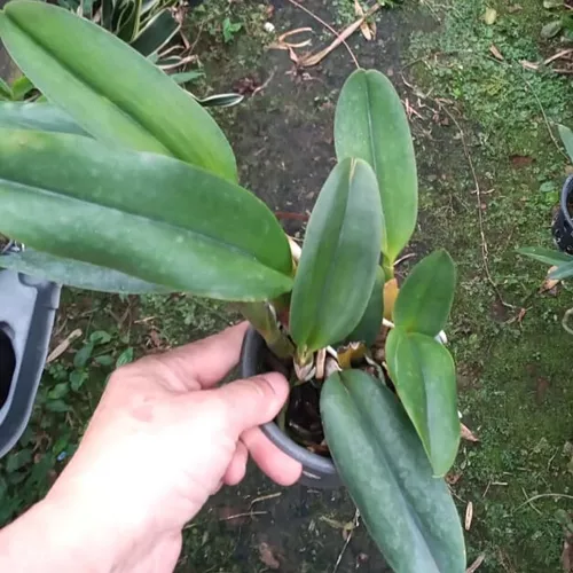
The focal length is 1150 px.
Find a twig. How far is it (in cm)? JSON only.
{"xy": [479, 212], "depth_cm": 86.4}
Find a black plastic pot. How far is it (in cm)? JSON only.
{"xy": [308, 460], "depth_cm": 55.2}
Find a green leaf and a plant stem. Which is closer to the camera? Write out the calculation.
Green leaf: at (338, 257), depth ≈ 48.3 cm
Plant stem: at (267, 327), depth ≈ 54.0 cm
Depths: 48.3 < 54.0
Answer: green leaf
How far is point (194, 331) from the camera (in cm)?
83.0
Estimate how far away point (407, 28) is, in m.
0.935
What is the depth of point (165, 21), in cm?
81.6
